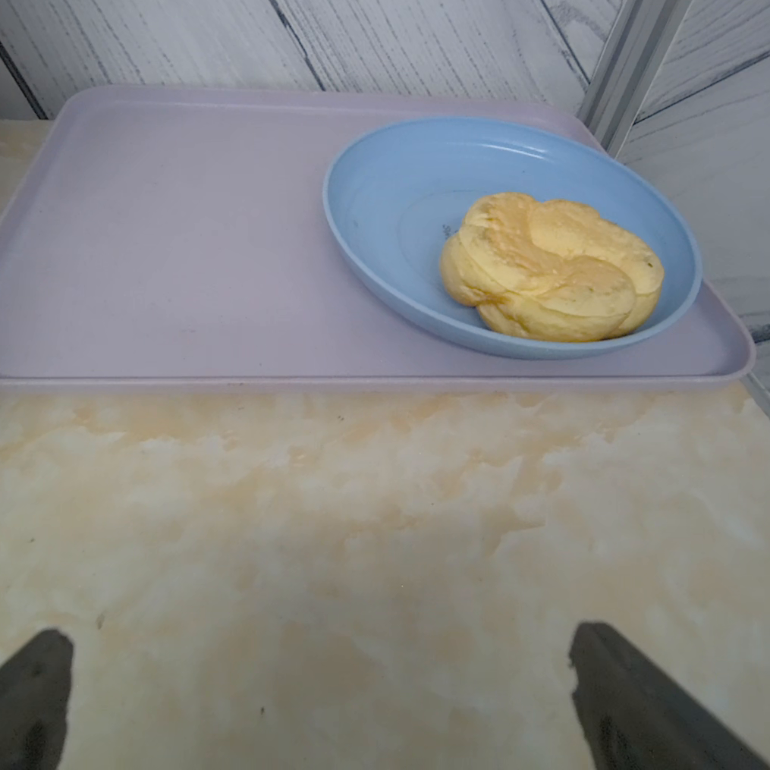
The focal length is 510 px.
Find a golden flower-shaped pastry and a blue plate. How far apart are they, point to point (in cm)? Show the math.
Golden flower-shaped pastry: at (557, 275), depth ≈ 21.9 cm
Blue plate: at (405, 183), depth ≈ 30.9 cm
Difference across the image ≈ 8.0 cm
Depth difference = 30.9 - 21.9 = 9.0 cm
Straight-line distance = sqrt(difference across the image^2 + depth difference^2) = sqrt(8.0^2 + 9.0^2) = 12.0 cm
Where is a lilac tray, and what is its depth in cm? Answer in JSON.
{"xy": [162, 271], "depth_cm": 25.4}
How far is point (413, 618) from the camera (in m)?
0.167
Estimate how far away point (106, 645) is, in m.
0.155
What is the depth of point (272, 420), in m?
0.209
